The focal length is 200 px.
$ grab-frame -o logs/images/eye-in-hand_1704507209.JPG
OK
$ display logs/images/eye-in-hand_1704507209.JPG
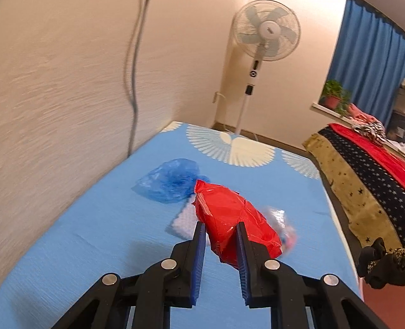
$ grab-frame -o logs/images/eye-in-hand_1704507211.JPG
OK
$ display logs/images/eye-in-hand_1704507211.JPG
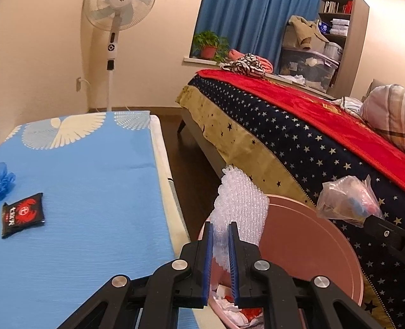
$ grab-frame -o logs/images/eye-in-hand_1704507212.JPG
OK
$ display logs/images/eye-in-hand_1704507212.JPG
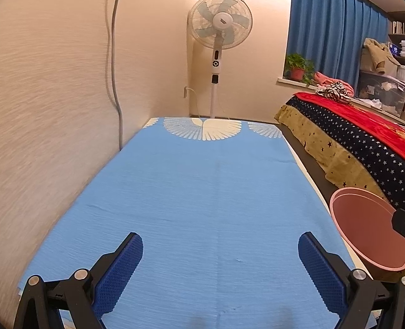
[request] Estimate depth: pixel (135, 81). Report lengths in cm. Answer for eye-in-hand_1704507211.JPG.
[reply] 135.2
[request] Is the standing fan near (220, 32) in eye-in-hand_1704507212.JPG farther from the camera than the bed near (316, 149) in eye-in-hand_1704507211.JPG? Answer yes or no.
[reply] yes
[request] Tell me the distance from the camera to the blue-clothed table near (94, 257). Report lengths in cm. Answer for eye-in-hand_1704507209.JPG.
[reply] 19.0
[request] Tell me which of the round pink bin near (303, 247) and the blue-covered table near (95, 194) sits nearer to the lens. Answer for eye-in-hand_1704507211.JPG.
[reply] blue-covered table
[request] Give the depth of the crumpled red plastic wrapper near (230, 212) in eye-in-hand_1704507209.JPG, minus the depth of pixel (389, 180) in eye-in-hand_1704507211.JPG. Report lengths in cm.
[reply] -5.6
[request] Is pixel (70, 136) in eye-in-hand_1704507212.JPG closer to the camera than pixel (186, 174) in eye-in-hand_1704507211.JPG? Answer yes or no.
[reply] yes
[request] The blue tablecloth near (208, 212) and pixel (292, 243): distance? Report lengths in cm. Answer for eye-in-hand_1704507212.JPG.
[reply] 13.7
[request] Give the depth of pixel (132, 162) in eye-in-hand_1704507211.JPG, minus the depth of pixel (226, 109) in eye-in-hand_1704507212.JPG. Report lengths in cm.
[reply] -134.4
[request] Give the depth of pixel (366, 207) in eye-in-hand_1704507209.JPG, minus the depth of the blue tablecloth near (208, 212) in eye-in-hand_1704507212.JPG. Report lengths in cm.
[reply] 15.1
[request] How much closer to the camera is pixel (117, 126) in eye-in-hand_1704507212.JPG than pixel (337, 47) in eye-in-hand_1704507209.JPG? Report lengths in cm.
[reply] 105.7
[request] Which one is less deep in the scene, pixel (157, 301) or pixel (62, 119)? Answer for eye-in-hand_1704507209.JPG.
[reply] pixel (157, 301)
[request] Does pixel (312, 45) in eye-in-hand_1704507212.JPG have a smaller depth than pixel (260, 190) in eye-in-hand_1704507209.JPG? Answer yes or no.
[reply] no
